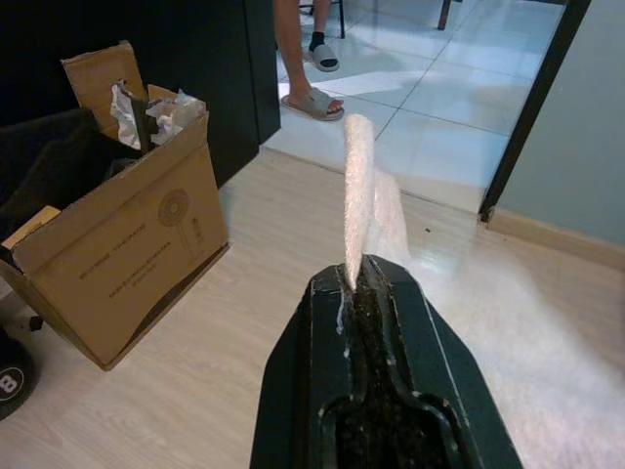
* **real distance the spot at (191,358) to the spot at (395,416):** 0.84 m
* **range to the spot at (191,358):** 0.82 m
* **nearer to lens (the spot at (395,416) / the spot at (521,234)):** the spot at (395,416)
